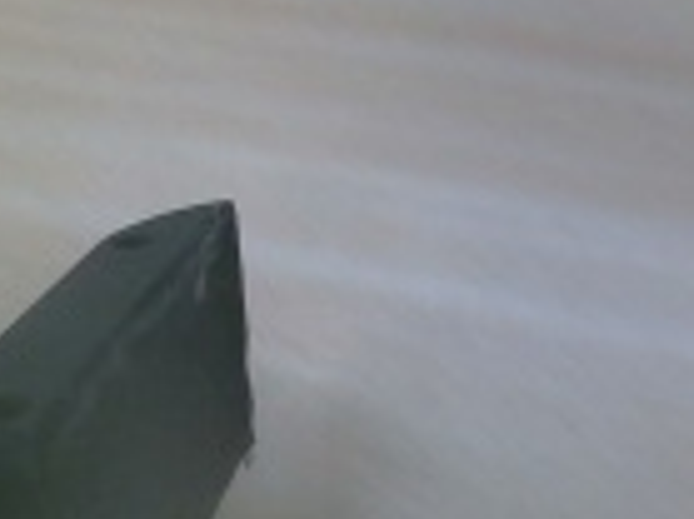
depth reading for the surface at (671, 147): 156 mm
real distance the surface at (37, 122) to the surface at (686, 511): 116 mm
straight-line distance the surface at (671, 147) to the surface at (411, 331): 47 mm
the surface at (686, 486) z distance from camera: 143 mm
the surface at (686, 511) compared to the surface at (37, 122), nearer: the surface at (686, 511)
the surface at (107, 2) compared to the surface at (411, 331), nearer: the surface at (411, 331)
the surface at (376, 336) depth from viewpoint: 159 mm
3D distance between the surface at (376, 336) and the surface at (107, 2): 74 mm
